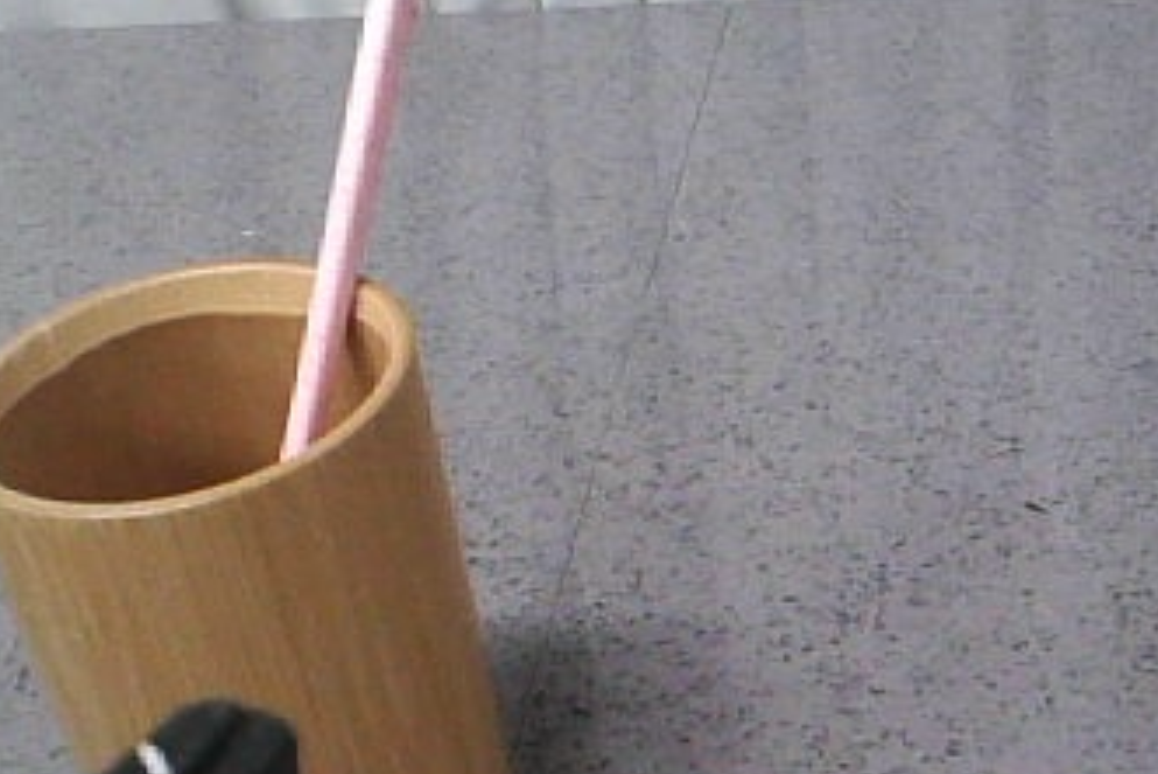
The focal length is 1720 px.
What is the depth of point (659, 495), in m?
0.48
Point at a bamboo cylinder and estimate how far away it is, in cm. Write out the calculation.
Position in the image: (180, 565)
Opposite edges: (63, 721), (459, 552)
Apparent span = sqrt((459 - 63)**2 + (721 - 552)**2) = 431 px
True span ~ 7.5 cm
Distance from the camera = focal length * true span / apparent span = 1720 * 7.5 / 431 = 29.9 cm
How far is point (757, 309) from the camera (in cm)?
55.3
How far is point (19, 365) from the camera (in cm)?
32.3
